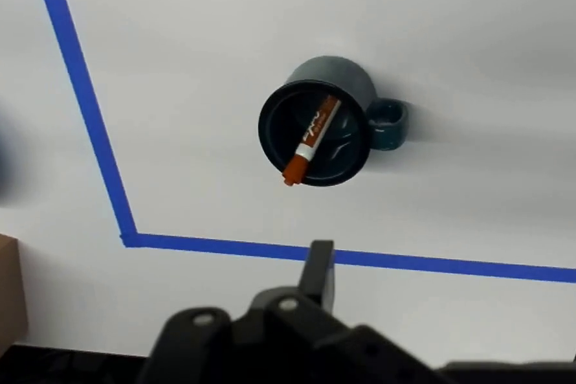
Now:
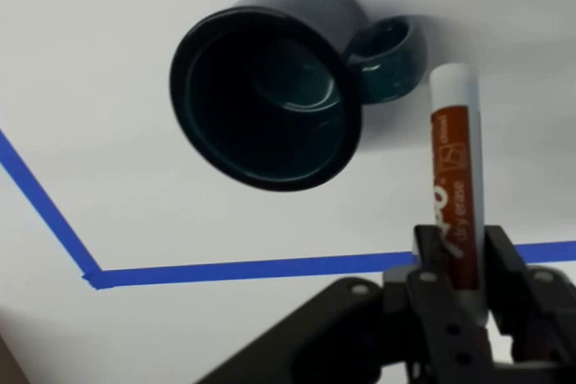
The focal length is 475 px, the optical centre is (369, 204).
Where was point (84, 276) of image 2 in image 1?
[120, 235]
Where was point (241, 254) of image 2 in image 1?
[251, 233]
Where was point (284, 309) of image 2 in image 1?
[271, 281]
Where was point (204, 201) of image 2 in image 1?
[236, 190]
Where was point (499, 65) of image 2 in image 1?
[451, 136]
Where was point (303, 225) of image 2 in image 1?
[302, 218]
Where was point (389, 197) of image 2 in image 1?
[367, 207]
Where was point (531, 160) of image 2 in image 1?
[461, 197]
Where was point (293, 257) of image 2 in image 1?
[289, 241]
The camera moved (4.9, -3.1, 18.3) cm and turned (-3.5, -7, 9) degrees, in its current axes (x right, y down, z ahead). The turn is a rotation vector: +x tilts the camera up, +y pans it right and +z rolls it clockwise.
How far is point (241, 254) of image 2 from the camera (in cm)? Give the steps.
Same point in image 1: (251, 233)
Lens distortion: small
With the camera's turn undone = (251, 233) rotated by (3.5, 7, -9) degrees = (315, 217)
Parallax in x = 315 - 241 = 74 px
Pixels from centre = 315 - 369 = -54 px
Depth = (focal length * move right - pixels from centre * move ahead) / parallax = (475 * 4.9 - (-54) * 18.3) / 74 = (2327.5 - (-988.2)) / 74 = 3315.7 / 74 = 44.8 cm
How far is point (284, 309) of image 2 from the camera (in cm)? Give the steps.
Same point in image 1: (271, 281)
Lens distortion: small
With the camera's turn undone = (271, 281) rotated by (3.5, 7, -9) degrees = (341, 260)
Parallax in x = 341 - 284 = 57 px
Pixels from centre = 341 - 369 = -28 px
Depth = (focal length * move right - pixels from centre * move ahead) / parallax = (475 * 4.9 - (-28) * 18.3) / 57 = (2327.5 - (-512.4)) / 57 = 2839.9 / 57 = 49.8 cm
